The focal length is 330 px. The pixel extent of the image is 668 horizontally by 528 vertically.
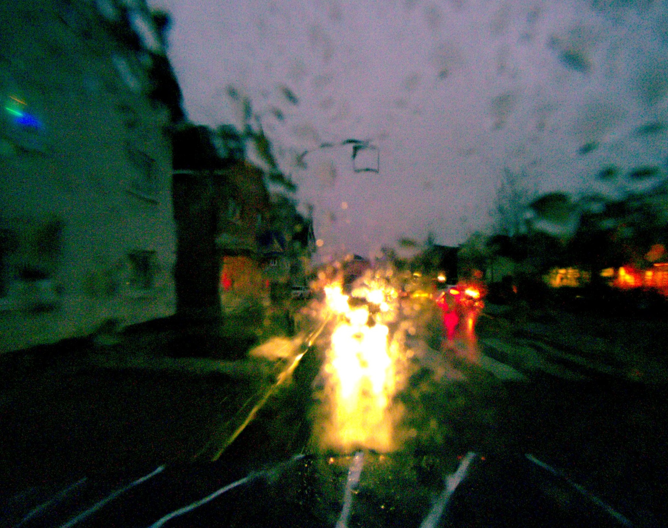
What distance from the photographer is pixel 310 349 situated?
8.82m

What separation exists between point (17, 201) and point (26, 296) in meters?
1.72

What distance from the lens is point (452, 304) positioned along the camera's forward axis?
20.1m

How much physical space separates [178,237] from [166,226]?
507cm

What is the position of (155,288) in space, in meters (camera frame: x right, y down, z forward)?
(-5.24, 0.77, 10.35)

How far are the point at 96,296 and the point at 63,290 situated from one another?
951 mm

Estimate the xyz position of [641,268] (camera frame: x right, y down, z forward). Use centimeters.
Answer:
(1433, 21, 1422)

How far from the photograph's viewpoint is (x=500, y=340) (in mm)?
9425

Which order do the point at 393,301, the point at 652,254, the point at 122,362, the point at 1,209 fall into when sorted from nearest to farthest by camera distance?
the point at 1,209, the point at 122,362, the point at 652,254, the point at 393,301

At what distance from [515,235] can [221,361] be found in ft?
39.9

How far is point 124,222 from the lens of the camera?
8977mm

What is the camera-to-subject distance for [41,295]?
650cm

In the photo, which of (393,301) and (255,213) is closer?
(255,213)

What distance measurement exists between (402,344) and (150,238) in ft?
25.8

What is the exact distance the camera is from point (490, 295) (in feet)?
89.6

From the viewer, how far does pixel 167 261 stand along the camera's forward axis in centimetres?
1111

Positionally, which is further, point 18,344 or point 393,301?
point 393,301

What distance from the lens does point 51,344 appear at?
6.53m

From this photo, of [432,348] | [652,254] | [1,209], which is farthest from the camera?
[652,254]

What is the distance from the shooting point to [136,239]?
31.0 feet

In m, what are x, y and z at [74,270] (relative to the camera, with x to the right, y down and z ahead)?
(-5.20, 0.17, 7.21)

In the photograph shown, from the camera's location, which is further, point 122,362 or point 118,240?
point 118,240

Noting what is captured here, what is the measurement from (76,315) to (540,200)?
15031 mm
